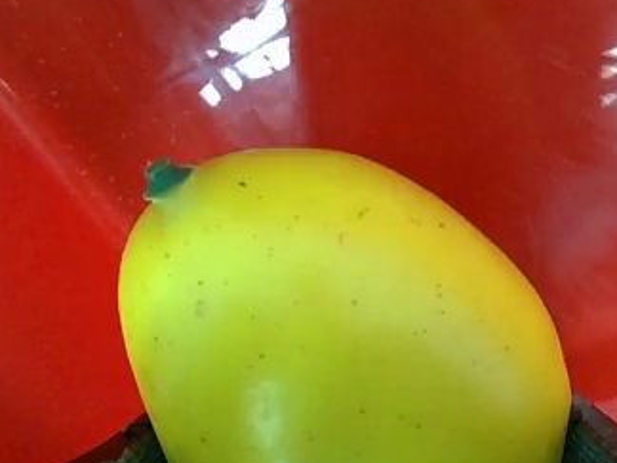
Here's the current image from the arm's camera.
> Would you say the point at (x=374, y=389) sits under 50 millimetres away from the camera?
no
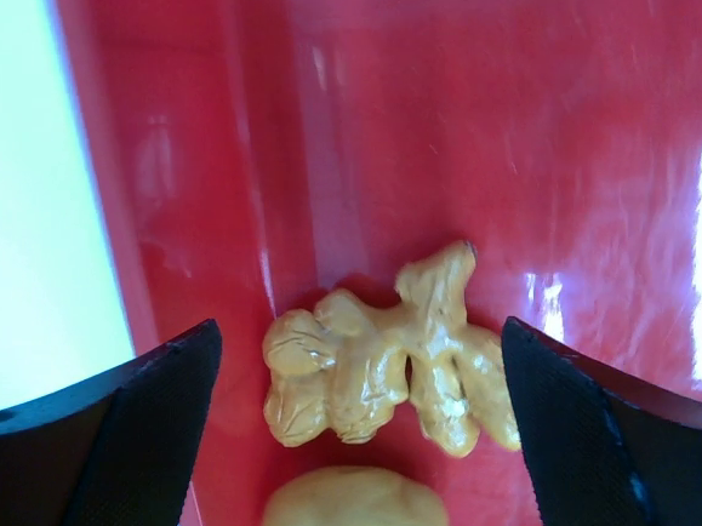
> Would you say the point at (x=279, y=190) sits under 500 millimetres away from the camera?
yes
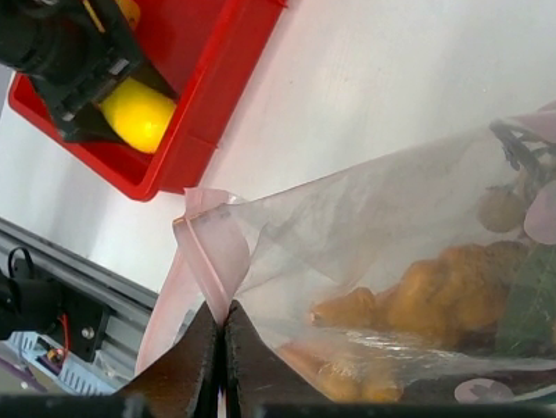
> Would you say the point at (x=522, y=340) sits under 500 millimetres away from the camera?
yes
